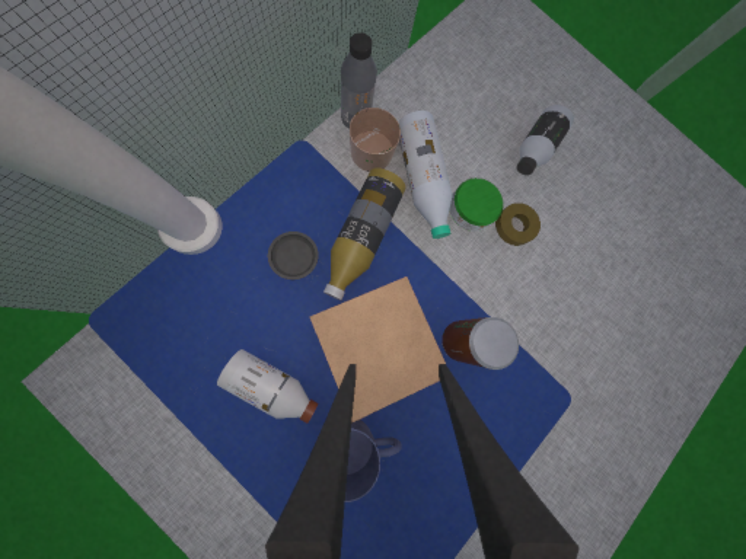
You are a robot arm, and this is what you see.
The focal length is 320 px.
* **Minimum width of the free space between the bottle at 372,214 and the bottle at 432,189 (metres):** 0.010
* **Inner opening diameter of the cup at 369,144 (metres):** 0.079
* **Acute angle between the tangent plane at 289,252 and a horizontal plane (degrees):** 0
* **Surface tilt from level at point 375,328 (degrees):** 0
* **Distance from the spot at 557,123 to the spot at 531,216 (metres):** 0.163
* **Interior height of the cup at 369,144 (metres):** 0.054
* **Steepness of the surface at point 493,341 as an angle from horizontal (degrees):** 0
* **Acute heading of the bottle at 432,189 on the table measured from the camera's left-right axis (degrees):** 79
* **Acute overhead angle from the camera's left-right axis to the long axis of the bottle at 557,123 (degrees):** 55
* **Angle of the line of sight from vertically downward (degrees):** 11
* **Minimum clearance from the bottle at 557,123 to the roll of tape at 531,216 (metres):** 0.054
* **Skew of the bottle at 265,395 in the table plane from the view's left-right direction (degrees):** 29
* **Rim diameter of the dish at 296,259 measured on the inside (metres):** 0.069
